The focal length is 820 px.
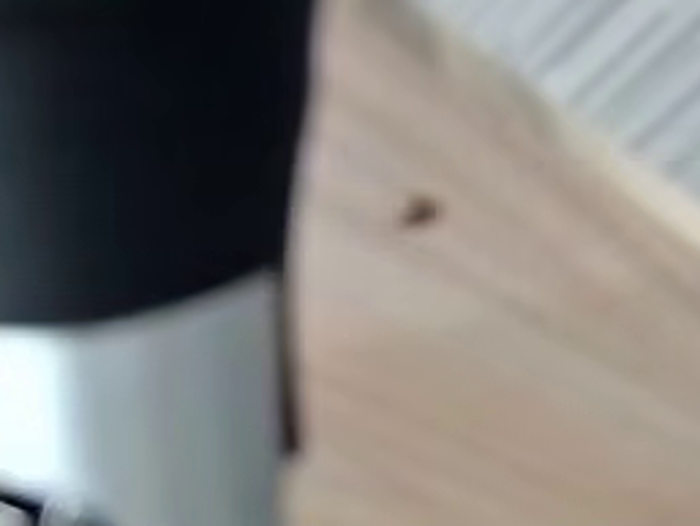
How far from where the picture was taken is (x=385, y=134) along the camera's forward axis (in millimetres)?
168

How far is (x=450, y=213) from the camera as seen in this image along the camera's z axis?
182mm

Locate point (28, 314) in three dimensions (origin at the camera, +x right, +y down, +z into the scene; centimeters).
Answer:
(-2.1, 0.3, 5.8)

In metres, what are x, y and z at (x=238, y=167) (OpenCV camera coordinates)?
(-0.008, -0.007, 0.059)

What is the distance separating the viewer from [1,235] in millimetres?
56

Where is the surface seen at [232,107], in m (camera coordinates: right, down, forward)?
(-0.008, -0.011, 0.057)

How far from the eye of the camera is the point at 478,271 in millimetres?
193

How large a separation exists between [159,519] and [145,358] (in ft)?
0.041

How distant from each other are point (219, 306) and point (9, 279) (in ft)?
0.046

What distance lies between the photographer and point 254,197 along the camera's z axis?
61 millimetres

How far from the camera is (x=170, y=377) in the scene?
0.061 meters

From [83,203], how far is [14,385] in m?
0.014

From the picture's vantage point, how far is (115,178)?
5.4 cm

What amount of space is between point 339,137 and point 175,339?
11.2 cm

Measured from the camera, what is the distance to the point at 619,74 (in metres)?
1.073

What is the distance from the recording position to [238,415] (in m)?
0.066
